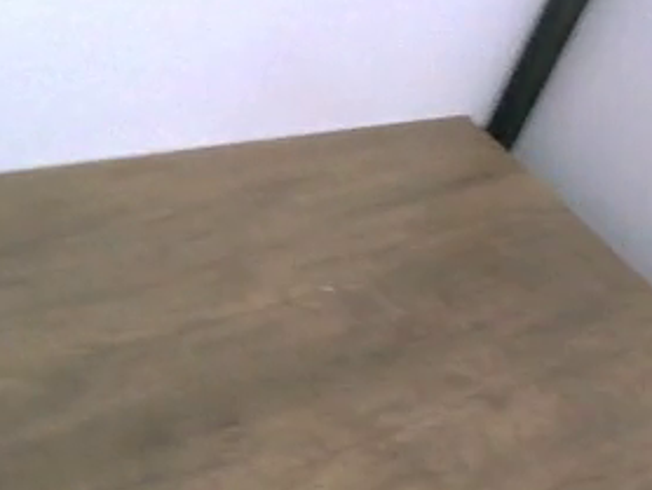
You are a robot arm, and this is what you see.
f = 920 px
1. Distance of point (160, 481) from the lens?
About 49.2 cm.
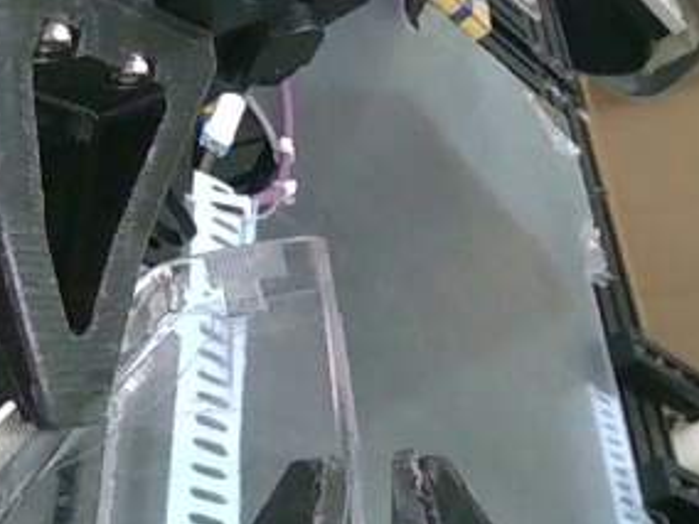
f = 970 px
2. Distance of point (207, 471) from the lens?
About 42.4 cm.
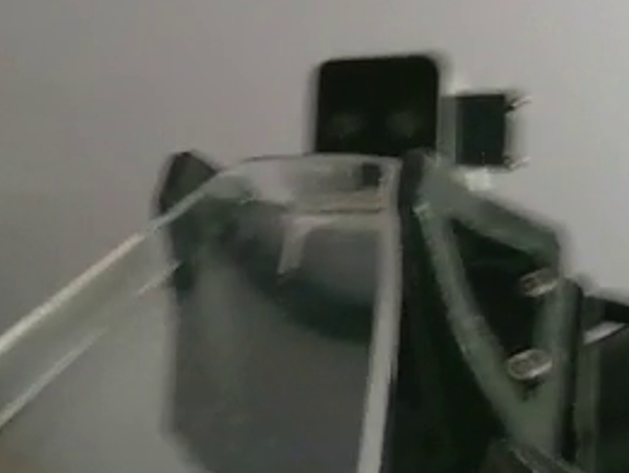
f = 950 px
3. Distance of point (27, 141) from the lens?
About 71.7 cm.
